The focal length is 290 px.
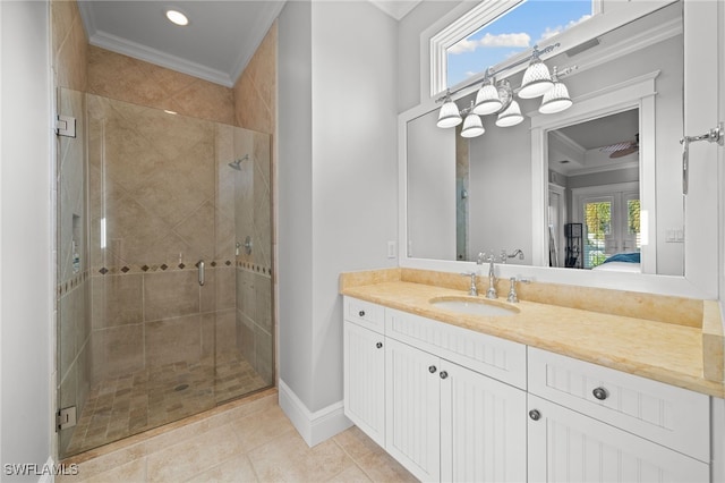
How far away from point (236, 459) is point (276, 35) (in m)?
2.73

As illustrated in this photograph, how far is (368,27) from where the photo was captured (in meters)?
1.94

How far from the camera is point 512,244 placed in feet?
5.05

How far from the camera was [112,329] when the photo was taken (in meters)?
2.02

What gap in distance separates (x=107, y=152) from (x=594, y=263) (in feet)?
9.11

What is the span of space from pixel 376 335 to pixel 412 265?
66cm

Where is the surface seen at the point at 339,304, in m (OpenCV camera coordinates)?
(-0.14, 0.38, 1.79)

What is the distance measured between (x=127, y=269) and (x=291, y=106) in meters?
1.60

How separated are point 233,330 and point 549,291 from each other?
2206mm

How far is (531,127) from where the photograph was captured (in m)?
1.46

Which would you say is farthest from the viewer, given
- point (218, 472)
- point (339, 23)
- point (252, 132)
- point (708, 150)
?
point (252, 132)

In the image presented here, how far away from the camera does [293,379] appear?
1890 millimetres

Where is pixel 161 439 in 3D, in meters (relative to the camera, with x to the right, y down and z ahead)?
(-1.13, 1.11, 1.65)

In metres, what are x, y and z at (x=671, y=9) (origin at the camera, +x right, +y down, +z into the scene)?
(1.11, -0.83, 1.05)

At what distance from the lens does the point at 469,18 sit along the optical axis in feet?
5.76

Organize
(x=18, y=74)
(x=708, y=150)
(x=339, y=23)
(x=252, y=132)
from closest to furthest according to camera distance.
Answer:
(x=708, y=150) < (x=18, y=74) < (x=339, y=23) < (x=252, y=132)

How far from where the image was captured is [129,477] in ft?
4.66

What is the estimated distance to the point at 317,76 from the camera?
1.71m

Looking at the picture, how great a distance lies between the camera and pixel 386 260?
2.02 metres

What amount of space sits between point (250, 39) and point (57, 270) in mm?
2177

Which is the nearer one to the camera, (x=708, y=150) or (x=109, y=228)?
(x=708, y=150)

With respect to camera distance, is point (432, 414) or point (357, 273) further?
point (357, 273)

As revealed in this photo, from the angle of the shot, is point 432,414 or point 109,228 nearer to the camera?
point 432,414
